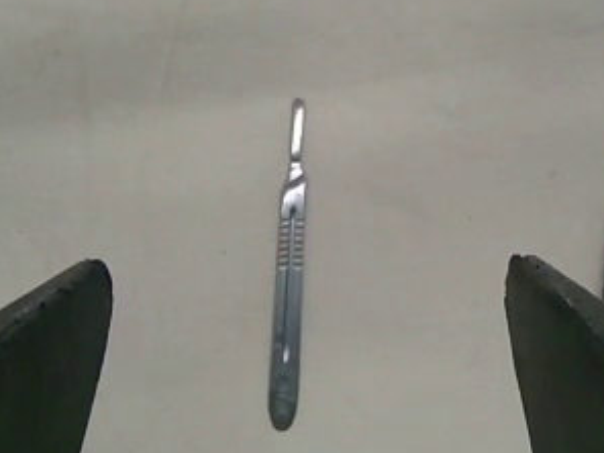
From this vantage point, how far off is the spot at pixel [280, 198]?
30.6 centimeters

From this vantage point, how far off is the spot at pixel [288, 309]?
32.1 centimeters

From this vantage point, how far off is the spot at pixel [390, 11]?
28.6 centimeters

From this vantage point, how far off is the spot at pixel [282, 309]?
32.1 centimeters

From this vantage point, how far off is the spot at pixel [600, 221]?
32.0 centimeters

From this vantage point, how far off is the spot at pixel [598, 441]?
9.8 centimeters

